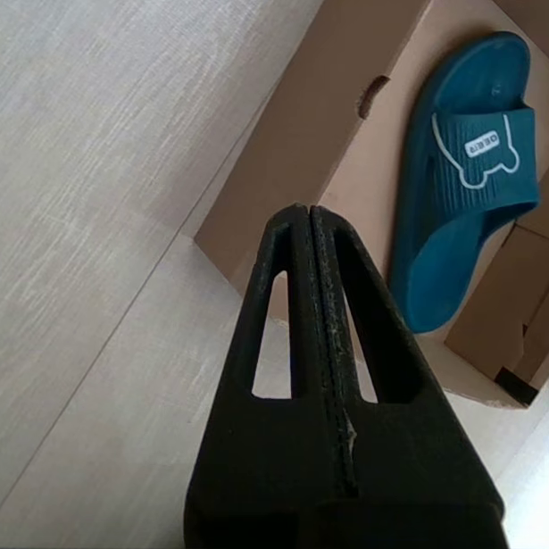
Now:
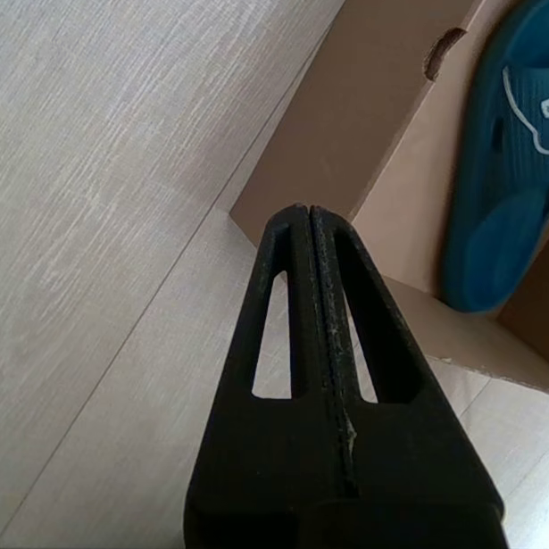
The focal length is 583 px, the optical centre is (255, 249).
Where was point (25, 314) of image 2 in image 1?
[3, 331]
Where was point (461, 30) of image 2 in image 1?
[385, 78]
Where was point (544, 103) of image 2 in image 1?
[468, 145]
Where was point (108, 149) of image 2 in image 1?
[84, 179]
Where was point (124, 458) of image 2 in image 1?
[93, 475]
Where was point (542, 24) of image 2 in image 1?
[465, 76]
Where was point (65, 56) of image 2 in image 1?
[48, 97]
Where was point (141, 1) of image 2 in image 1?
[116, 51]
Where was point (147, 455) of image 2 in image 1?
[115, 473]
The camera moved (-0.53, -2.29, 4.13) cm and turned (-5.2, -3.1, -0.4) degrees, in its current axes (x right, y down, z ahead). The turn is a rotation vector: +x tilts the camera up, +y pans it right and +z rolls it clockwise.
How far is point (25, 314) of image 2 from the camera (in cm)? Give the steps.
Match in image 1: (3, 331)
Lens distortion: small
With the camera's turn undone = (3, 331) rotated by (5.2, 3.1, 0.4) degrees = (41, 275)
Parallax in y = 275 - 314 = -39 px
Pixels from centre = 275 - 249 = 26 px
Depth = (focal length * move down - pixels from centre * move ahead) / parallax = (583 * (-2.29) - 26 * 4.13) / (-39) = (-1335.07 - 107.38) / (-39) = -1442.45 / (-39) = 37.0 cm
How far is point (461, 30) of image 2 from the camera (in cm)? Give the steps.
Match in image 1: (385, 78)
Lens distortion: small
With the camera's turn undone = (385, 78) rotated by (5.2, 3.1, 0.4) degrees = (425, 17)
Parallax in x = 425 - 461 = -36 px
Pixels from centre = 425 - 255 = 170 px
Depth = (focal length * move right - pixels from centre * move ahead) / parallax = (583 * (-0.53) - 170 * 4.13) / (-36) = (-308.99 - 702.1) / (-36) = -1011.09 / (-36) = 28.1 cm
